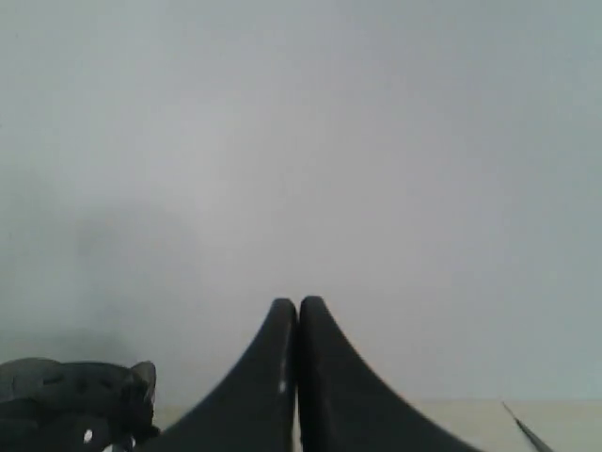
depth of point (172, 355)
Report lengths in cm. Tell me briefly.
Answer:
The camera is separated from point (172, 355) by 69.2 centimetres.
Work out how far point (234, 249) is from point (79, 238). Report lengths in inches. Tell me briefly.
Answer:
A string stretched from point (234, 249) to point (79, 238) would measure 8.4 inches.
